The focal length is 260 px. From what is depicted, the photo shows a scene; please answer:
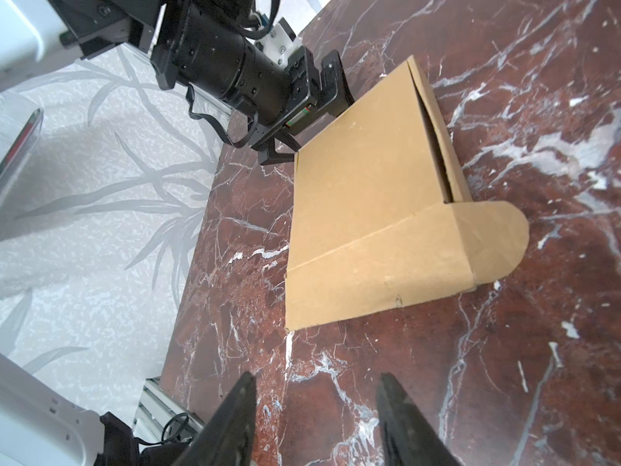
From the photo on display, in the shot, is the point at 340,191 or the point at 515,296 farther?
the point at 340,191

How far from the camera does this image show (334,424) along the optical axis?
0.758 ft

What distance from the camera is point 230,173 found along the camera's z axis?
61.6 cm

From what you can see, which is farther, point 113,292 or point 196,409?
point 113,292

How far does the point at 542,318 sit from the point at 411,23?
33.3 centimetres

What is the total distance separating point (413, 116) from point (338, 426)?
0.251 meters

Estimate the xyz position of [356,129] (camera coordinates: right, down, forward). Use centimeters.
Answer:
(4.4, -9.2, 25.1)

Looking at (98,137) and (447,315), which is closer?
(447,315)

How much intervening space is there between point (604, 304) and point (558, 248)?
34 millimetres

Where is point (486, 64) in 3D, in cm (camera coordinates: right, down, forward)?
(15.7, -14.1, 23.4)

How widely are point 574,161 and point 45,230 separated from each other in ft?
2.565

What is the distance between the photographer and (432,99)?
0.230 metres

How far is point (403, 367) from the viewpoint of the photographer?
20.4cm

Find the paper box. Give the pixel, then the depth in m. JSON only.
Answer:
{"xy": [372, 202], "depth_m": 0.204}

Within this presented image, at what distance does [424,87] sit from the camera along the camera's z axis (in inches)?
8.51

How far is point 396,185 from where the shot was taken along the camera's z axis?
194 millimetres

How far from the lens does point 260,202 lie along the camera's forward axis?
0.462 m

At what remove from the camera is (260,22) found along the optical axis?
0.298m
